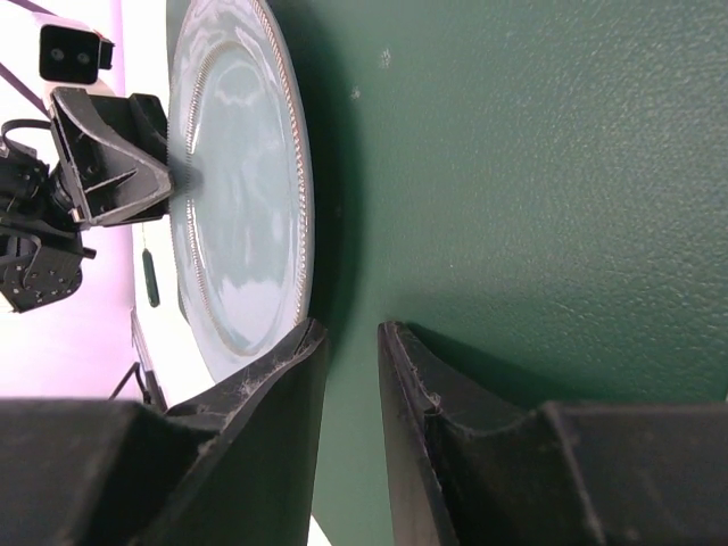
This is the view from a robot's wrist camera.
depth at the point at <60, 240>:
40 centimeters
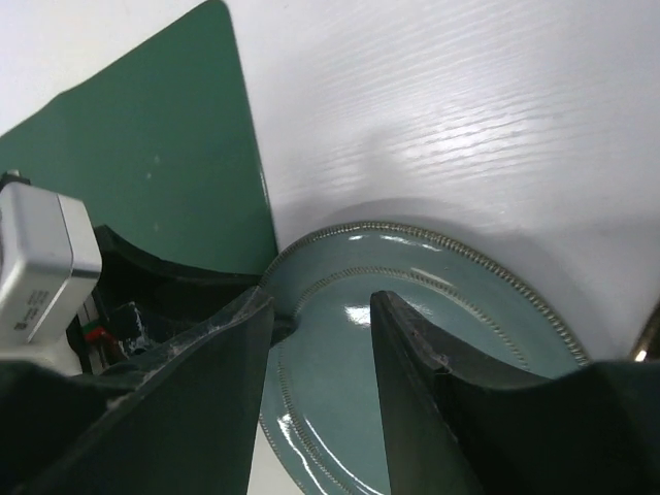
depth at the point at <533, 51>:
17 centimeters
